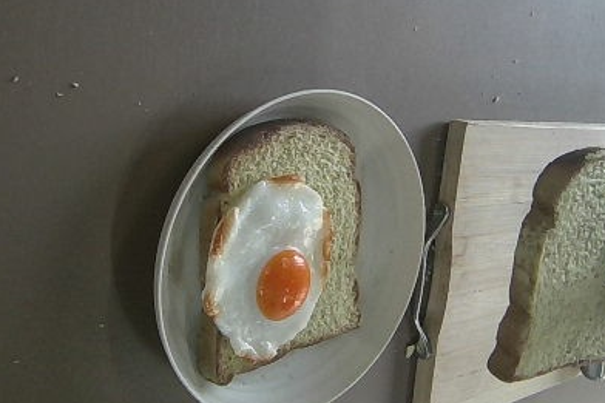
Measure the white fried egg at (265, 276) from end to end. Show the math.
Physical size ≈ 10.2 cm
Opposite edges: (249, 358), (286, 176)
Size in the image = √((286 − 249)² + (358 − 176)²) = 186 px
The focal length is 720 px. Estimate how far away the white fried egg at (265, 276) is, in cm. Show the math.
Depth = focal length × physical size / size in the image = 720 × 10.2 / 186 = 39.5 cm
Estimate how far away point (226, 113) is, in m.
0.393
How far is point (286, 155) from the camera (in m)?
0.396
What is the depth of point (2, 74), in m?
0.319
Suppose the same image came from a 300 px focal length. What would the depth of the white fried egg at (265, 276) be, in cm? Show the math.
Depth = focal length × physical size / size in the image = 300 × 10.2 / 186 = 16.5 cm
